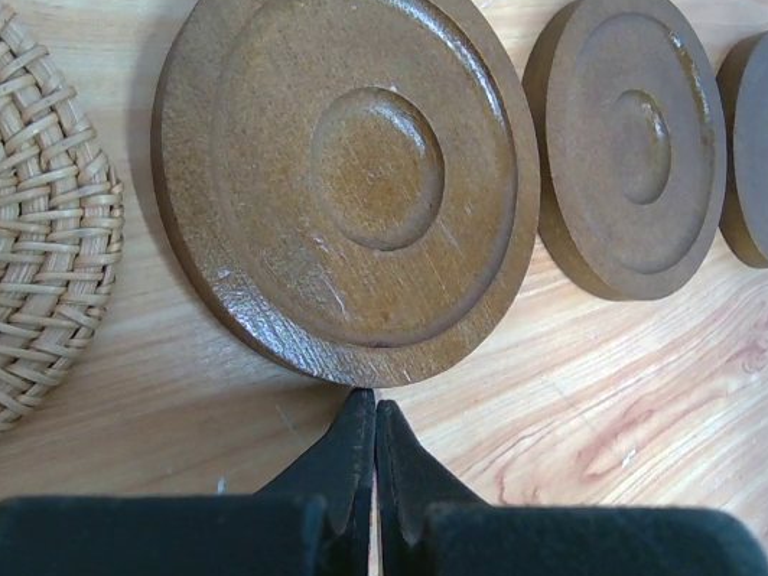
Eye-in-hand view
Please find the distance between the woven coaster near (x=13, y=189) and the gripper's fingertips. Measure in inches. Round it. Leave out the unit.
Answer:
4
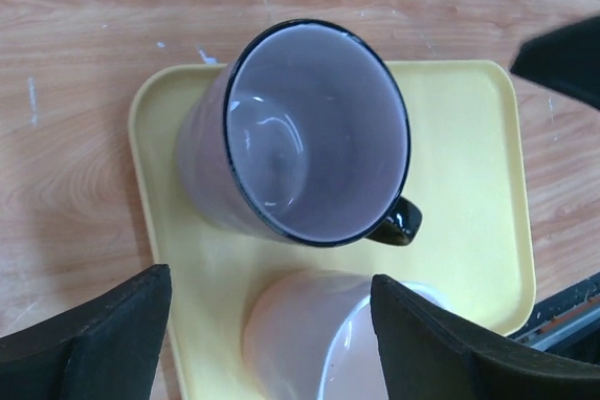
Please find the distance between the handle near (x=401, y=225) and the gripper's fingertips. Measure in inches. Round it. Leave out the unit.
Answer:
3
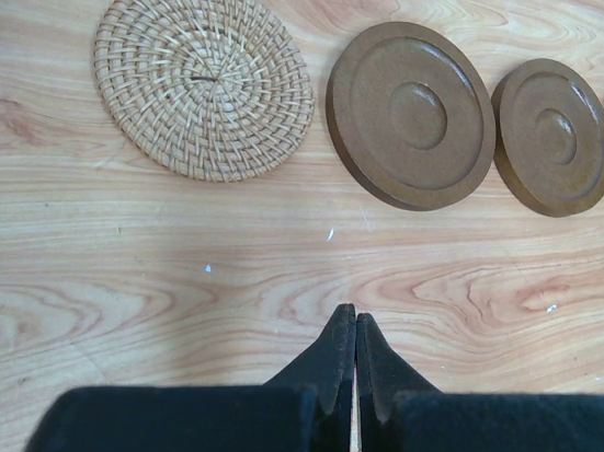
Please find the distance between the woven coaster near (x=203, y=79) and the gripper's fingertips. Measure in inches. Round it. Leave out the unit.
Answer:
6
